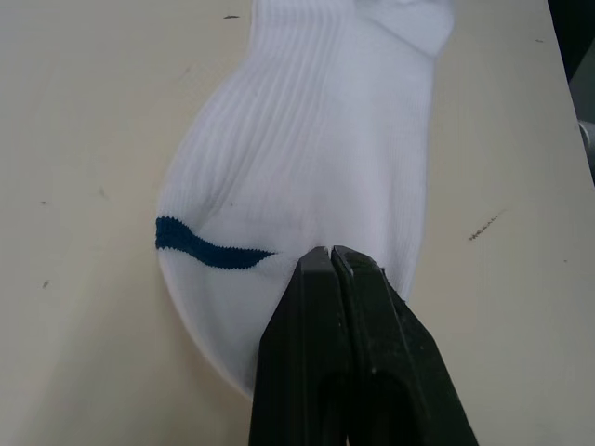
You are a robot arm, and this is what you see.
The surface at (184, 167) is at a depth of 10.4 centimetres.
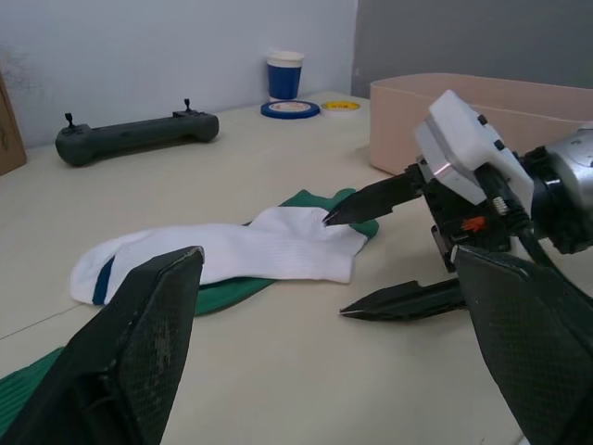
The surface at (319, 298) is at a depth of 26.1 centimetres.
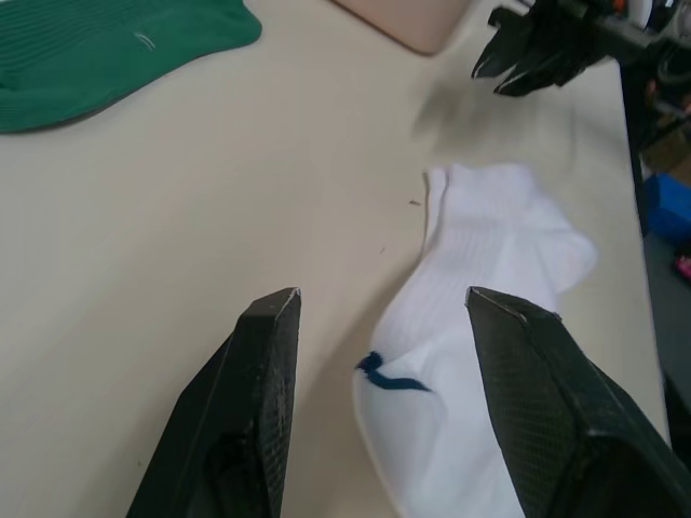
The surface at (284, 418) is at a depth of 7.7 centimetres.
